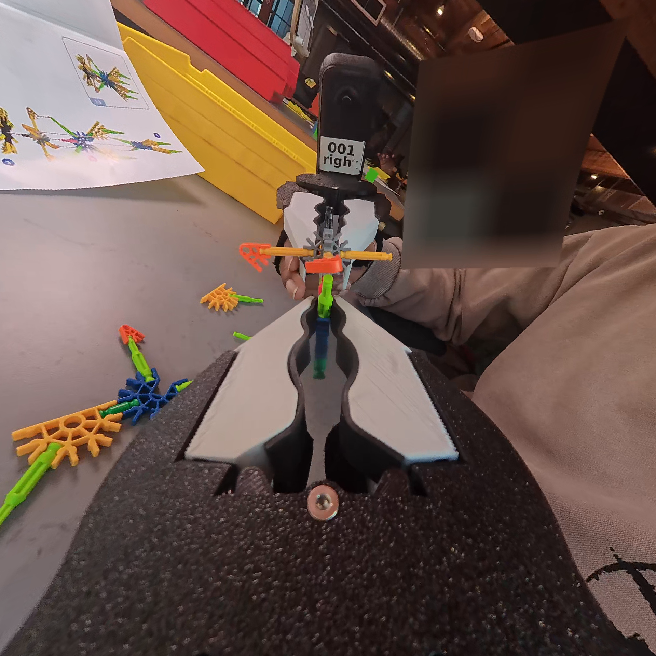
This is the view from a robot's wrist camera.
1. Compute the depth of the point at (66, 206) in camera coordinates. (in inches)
Around 9.1 in
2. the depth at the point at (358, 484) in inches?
Around 7.4 in
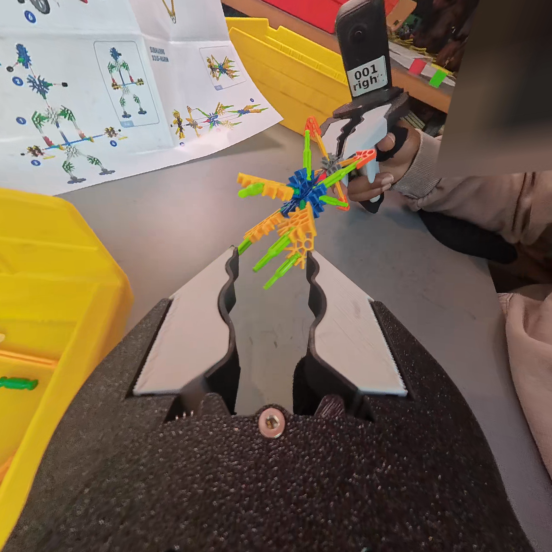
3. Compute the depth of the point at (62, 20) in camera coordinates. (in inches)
Around 8.0 in
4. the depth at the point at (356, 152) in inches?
Around 7.0 in
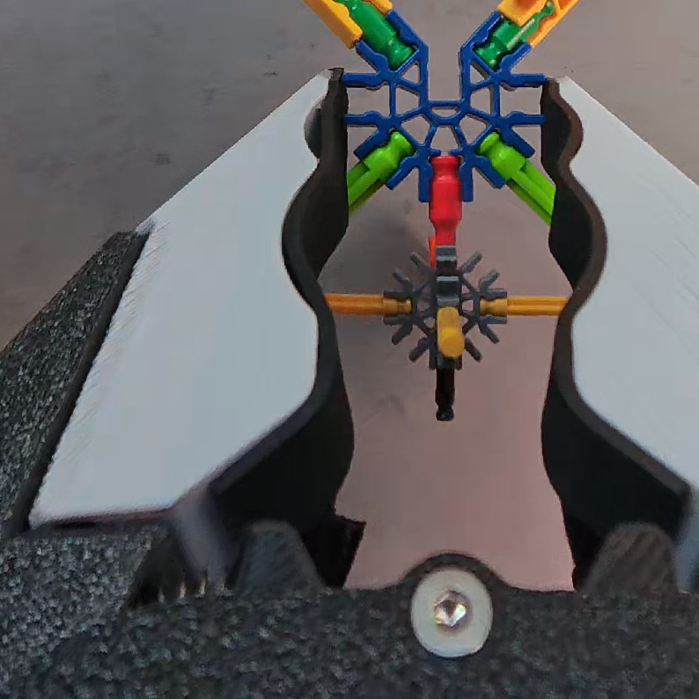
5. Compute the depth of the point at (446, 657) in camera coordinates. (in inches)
Around 2.3 in
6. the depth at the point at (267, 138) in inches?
Around 4.4 in
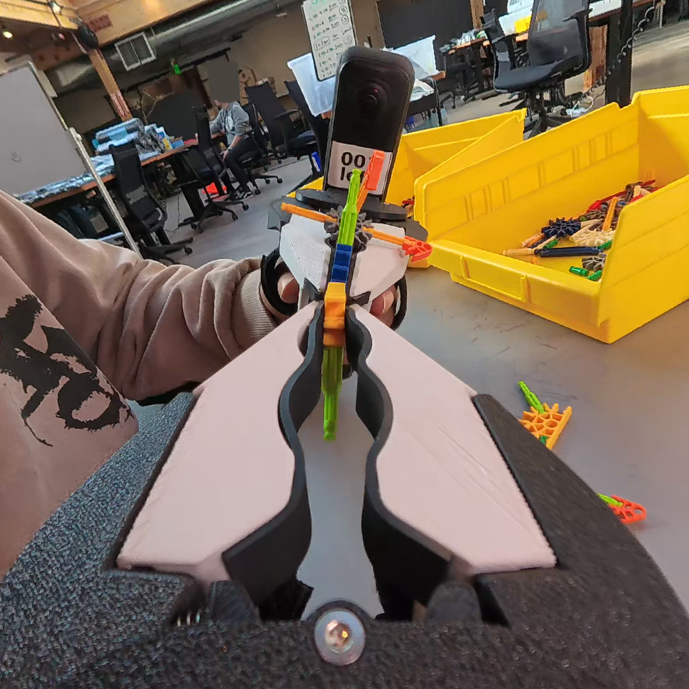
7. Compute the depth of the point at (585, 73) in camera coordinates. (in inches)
Around 165.7 in
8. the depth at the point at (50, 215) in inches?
Around 123.5 in
